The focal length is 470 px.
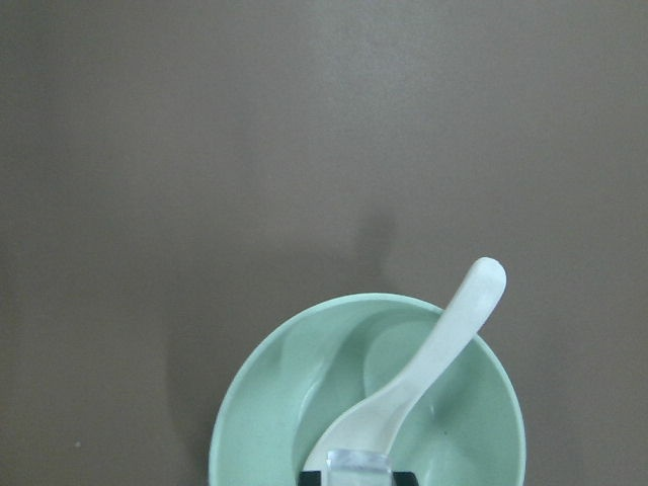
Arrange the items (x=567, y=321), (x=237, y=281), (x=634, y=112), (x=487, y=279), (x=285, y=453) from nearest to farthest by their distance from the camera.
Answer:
(x=487, y=279) < (x=285, y=453) < (x=237, y=281) < (x=567, y=321) < (x=634, y=112)

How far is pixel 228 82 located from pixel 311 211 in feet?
0.278

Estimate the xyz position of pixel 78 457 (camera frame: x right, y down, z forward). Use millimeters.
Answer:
(-121, 104, 230)

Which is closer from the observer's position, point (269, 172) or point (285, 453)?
point (285, 453)

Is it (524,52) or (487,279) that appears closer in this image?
(487,279)

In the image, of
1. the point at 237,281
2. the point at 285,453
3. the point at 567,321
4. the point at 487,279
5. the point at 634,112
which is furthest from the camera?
the point at 634,112

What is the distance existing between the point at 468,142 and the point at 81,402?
253 millimetres

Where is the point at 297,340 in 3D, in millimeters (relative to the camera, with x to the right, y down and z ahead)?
(-13, 45, 221)

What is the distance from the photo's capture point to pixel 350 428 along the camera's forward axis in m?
0.197

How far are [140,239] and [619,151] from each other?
0.951 ft

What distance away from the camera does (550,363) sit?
272mm

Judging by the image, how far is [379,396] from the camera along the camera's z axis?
0.649 ft

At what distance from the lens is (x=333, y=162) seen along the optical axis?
0.871 ft

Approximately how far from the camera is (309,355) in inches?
8.97

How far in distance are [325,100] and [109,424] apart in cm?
20.6

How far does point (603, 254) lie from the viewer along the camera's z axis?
0.285 meters

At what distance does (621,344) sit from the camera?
0.280 metres

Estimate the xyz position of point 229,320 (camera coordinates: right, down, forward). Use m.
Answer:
(-0.050, 0.039, 0.248)

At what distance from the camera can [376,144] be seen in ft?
0.888

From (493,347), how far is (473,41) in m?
0.184

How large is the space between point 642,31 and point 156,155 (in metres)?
0.317

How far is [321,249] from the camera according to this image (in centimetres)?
25.9
